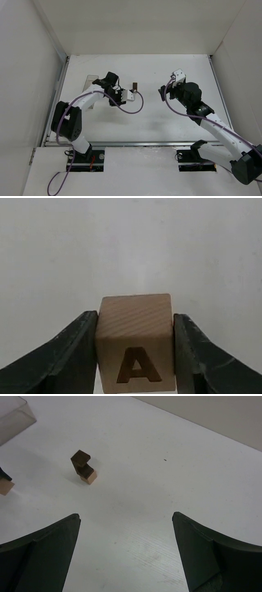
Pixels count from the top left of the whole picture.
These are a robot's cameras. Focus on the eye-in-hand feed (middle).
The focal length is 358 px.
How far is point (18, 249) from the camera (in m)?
0.23
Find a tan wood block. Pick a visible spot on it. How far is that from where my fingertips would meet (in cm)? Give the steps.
Where the fingertips would meet: at (134, 321), depth: about 14.9 cm
Tan wood block: at (135, 352), depth: about 13.4 cm
Forward = object depth - fingertip depth = 13.4 - 14.9 = -1.5 cm
Right of the fingertips: about 0.1 cm
Down from the fingertips: about 1.0 cm
Total distance = sqrt(forward^2 + right^2 + down^2) = sqrt((-1.5)^2 + 0.1^2 + 1.0^2) = 1.8 cm
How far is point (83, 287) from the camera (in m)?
0.23
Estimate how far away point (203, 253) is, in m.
0.21
